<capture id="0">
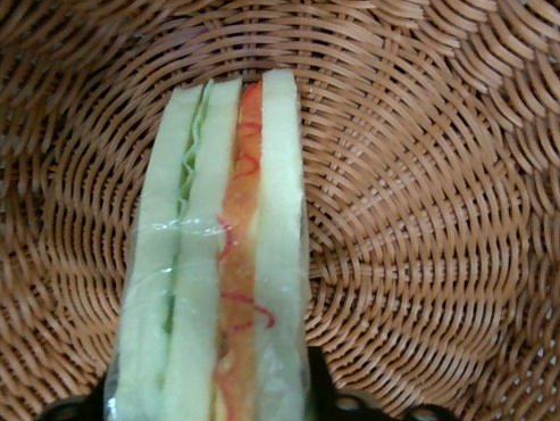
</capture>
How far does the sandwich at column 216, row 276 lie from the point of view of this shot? 12.9 cm from the camera.
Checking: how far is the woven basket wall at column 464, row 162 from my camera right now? The camera is 17.3 cm from the woven basket wall at column 464, row 162.
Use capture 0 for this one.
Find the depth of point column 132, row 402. 11.8 cm, roughly.
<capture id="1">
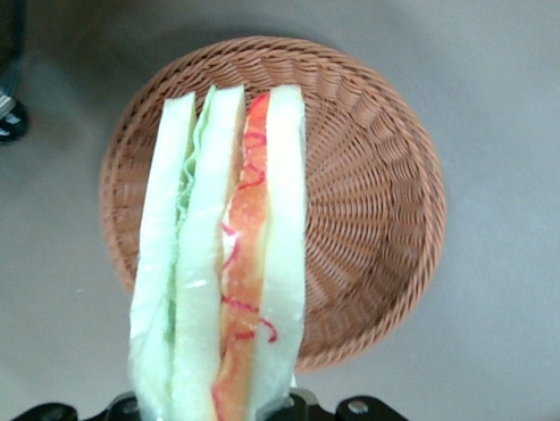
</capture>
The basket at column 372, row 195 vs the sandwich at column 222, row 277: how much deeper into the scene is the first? Depth difference is 29.1 cm.
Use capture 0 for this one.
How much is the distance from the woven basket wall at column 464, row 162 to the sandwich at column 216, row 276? I get 10.9 cm.
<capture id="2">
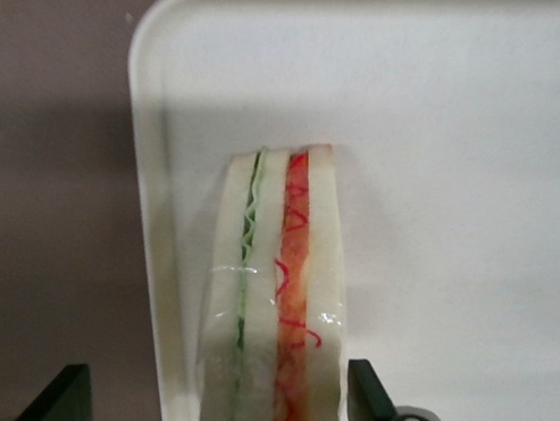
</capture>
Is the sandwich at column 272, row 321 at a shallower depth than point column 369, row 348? yes
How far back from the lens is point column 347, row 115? Depth: 20.1 cm.
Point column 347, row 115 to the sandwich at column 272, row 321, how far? Somewhere around 10.2 cm.
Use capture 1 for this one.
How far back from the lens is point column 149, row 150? Approximately 39.2 cm.
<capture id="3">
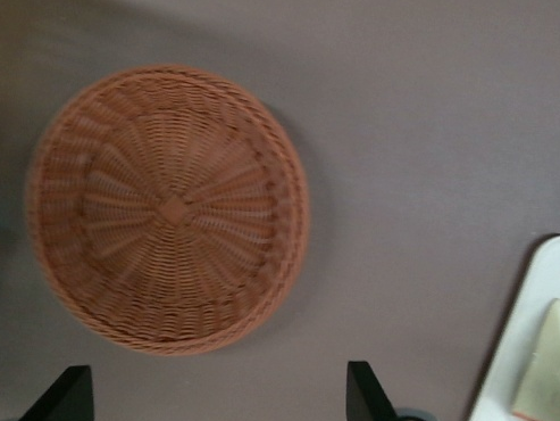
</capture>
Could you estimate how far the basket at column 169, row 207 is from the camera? Around 48.5 cm.
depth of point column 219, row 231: Depth: 48.3 cm.
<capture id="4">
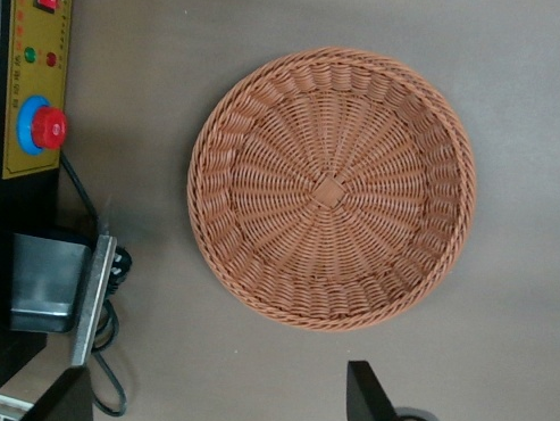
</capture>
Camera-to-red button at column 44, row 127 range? Depth: 42.2 cm.
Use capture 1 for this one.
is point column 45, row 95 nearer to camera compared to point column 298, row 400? no
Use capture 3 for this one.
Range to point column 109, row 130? About 47.9 cm from the camera.
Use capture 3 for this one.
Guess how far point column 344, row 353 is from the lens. 49.9 cm, roughly.
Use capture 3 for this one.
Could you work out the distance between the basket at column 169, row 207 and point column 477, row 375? Best guess: 39.2 cm.
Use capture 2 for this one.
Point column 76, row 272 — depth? I'd say 22.5 cm.
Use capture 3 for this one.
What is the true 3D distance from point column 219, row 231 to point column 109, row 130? About 16.1 cm.
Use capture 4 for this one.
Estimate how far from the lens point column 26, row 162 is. It's roughly 43.1 cm from the lens.
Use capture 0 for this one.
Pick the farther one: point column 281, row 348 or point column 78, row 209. Point column 78, row 209 is more distant.
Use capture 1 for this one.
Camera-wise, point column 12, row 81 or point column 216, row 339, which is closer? Point column 216, row 339 is in front.
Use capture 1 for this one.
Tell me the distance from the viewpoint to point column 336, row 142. I'd say 38.7 cm.
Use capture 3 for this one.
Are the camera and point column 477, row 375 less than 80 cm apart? yes
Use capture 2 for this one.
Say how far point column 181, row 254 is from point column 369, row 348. Estimated: 11.0 cm.
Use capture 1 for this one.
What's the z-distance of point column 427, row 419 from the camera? 47.0 cm or so.
